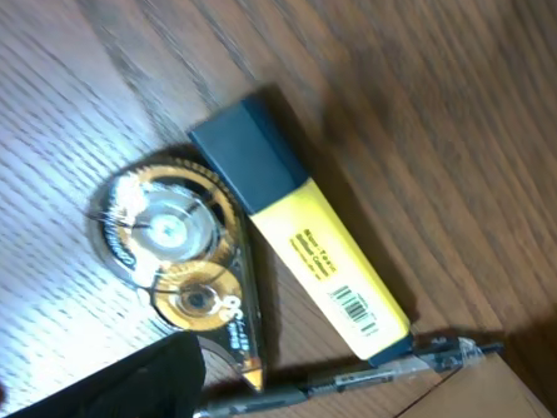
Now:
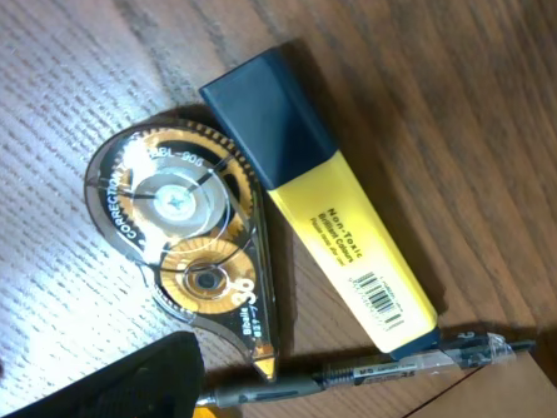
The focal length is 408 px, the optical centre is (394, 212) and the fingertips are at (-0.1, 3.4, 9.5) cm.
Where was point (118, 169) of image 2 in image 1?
[115, 203]
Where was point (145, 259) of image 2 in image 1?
[140, 282]
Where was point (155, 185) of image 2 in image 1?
[149, 216]
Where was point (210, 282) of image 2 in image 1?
[200, 301]
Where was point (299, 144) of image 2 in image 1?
[275, 174]
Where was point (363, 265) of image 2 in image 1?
[338, 279]
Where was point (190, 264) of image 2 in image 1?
[181, 285]
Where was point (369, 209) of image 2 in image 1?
[341, 228]
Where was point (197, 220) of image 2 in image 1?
[187, 246]
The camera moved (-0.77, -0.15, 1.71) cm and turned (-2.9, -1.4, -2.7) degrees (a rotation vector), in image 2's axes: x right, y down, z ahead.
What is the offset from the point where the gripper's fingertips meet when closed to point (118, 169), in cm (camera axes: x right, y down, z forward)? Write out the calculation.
Same point in image 1: (115, 203)
Lens distortion: small, but the parallax is too slight for a reliable depth
Depth by eye ≈ 11.4 cm
Right of the camera = (x - centre x) × depth / focal length = (118 - 394) × 11.4 / 408 = -7.7 cm
Down from the camera = (y - centre y) × depth / focal length = (169 - 212) × 11.4 / 408 = -1.2 cm
From the fingertips = (right, down, depth) - fingertips = (-7.7, -1.2, 11.4) - (-0.1, 3.4, 9.5) = (-7.6, -4.6, 1.9) cm
Is that point where the fingertips would close? no
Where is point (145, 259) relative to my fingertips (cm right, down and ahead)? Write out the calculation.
Same point in image 1: (140, 282)
Lens distortion: small
Without the rotation = (140, 282) rotated by (2.9, 1.4, 2.7) degrees = (153, 249)
Disparity in y = 249 - 259 = -10 px
Pixels from centre = 249 - 212 = 37 px
Depth = (focal length × move down - pixels from centre × move ahead) / disparity = (408 × (-0.15) - 37 × 1.71) / (-10) = (-61.2 - 63.27) / (-10) = -124.47 / (-10) = 12.4 cm
Right of the camera = (x - centre x) × depth / focal length = (145 - 394) × 12.4 / 408 = -7.6 cm
Down from the camera = (y - centre y) × depth / focal length = (259 - 212) × 12.4 / 408 = 1.4 cm
From the fingertips = (right, down, depth) - fingertips = (-7.6, 1.4, 12.4) - (-0.1, 3.4, 9.5) = (-7.5, -2.0, 2.9) cm
Is that point where the fingertips would close? no
